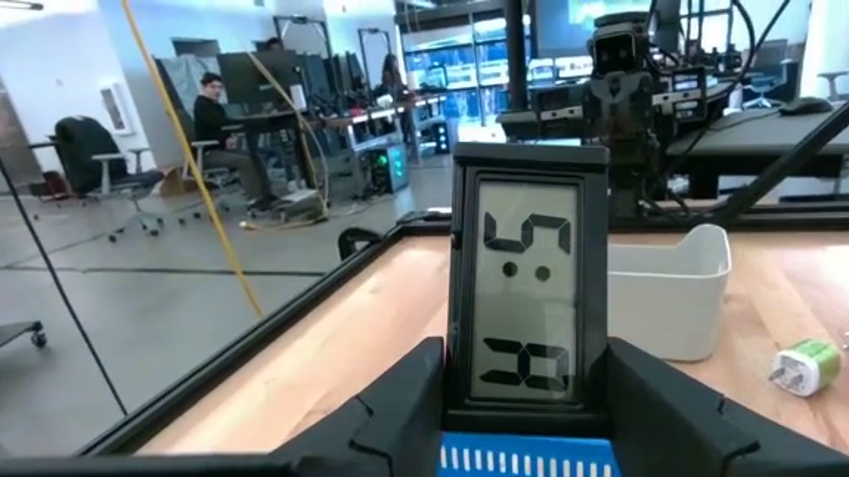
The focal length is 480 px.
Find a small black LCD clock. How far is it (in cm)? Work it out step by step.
Pixel: (526, 341)
Opposite edges: (450, 286), (605, 290)
Apparent size = √((605 - 450)² + (290 - 286)²) = 155 px
True size ≈ 3.3 cm
Distance from the camera = focal length × true size / apparent size = 480 × 3.3 / 155 = 10.2 cm
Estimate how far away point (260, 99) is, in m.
3.863
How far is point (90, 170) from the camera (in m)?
3.855
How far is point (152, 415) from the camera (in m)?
0.403
